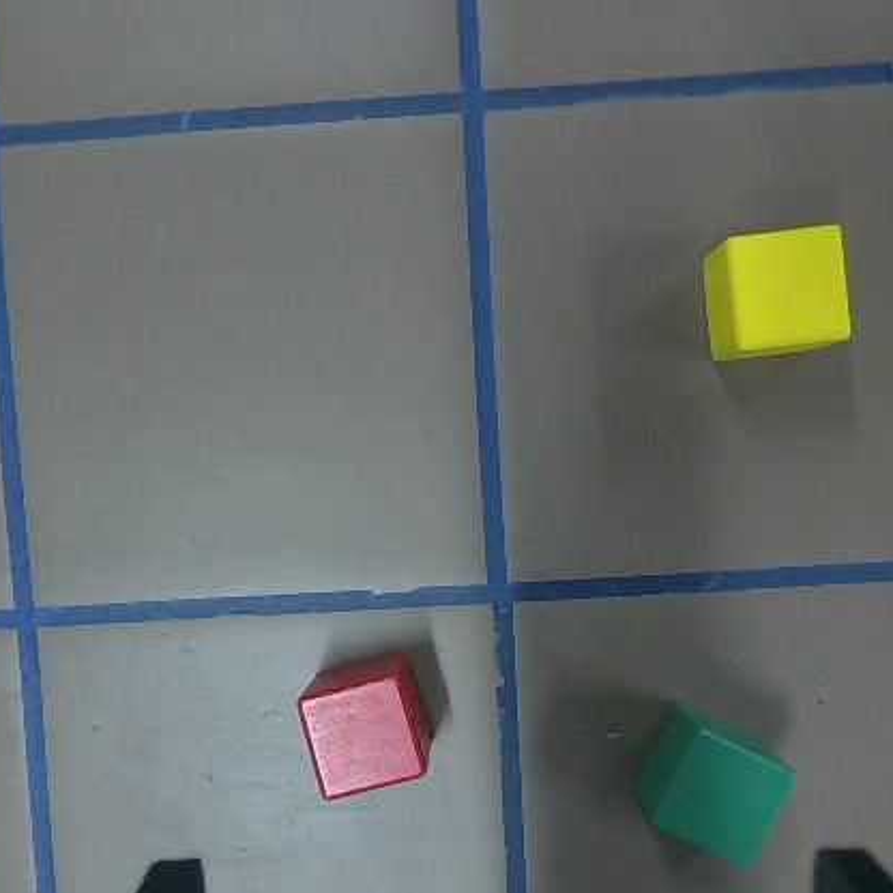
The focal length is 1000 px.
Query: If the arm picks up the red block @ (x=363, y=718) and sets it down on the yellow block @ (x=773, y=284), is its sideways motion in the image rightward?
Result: yes
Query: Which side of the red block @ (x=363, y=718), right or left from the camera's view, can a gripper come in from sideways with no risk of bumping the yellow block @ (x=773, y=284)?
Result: left
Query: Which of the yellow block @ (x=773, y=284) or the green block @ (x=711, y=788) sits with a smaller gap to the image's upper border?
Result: the yellow block
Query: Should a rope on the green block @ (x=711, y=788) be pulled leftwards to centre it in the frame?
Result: yes
